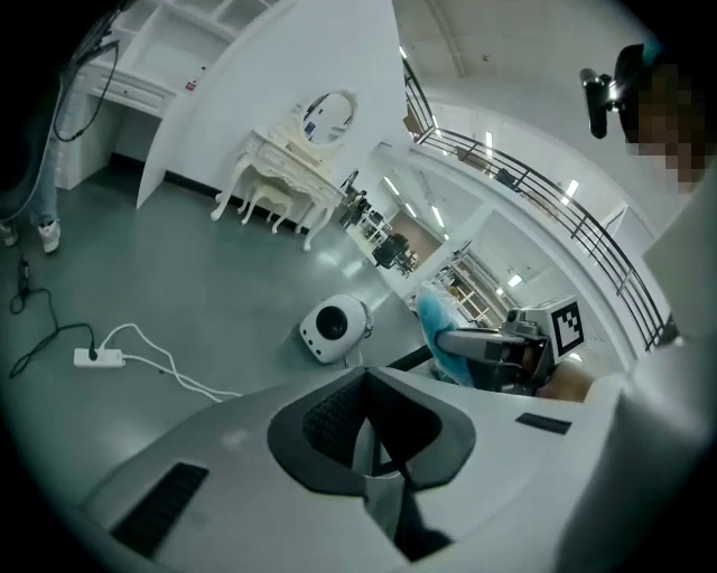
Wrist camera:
estimated depth of the surface at 345,351 ... 89.2 cm
the surface at 271,157 depth estimate ... 97.1 cm
measured distance the surface at 369,297 to the surface at 271,157 ... 178.9 cm
the surface at 369,297 compared to the surface at 282,300, nearer ... the surface at 282,300
